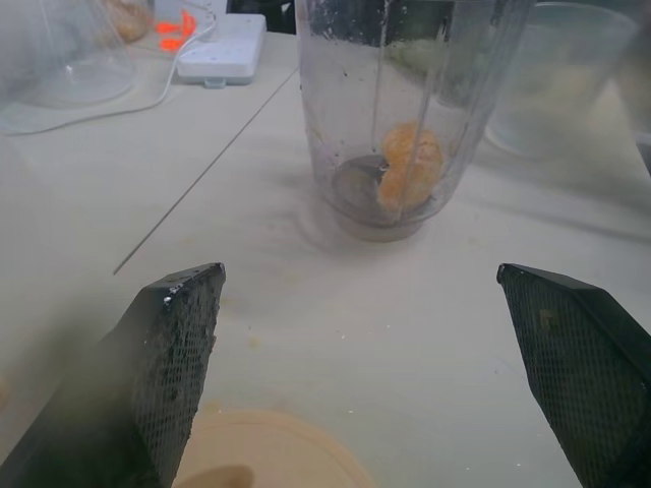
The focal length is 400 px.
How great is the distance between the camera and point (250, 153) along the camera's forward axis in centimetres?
36.5

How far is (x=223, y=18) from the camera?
56.0cm

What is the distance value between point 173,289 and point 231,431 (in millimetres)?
120

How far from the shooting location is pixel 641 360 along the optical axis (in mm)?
58

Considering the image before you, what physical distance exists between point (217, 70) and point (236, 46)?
5.9 centimetres

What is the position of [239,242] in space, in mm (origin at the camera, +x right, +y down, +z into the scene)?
(-58, -2, 285)

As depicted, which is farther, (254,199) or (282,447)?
(254,199)

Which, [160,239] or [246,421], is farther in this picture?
[160,239]

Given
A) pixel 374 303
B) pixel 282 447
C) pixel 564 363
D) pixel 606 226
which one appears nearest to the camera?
pixel 564 363

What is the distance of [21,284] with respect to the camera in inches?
9.95

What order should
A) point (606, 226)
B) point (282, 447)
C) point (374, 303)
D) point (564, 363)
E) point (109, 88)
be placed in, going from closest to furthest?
point (564, 363) → point (282, 447) → point (374, 303) → point (606, 226) → point (109, 88)

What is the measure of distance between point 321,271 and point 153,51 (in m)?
0.435

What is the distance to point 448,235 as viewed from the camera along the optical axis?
294 mm

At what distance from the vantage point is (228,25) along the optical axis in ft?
1.773

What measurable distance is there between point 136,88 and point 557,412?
495 mm

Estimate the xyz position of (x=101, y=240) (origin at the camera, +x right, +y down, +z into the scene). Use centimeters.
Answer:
(-15.5, -0.3, 28.1)

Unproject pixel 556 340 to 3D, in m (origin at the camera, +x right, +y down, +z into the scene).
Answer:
(0.045, 0.018, 0.076)

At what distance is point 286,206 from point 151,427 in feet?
0.852

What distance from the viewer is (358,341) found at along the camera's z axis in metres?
0.228

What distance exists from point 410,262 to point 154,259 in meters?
0.173

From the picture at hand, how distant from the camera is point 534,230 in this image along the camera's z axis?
0.299m

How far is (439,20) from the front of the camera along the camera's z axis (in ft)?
0.544

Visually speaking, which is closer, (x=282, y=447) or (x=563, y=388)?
(x=563, y=388)
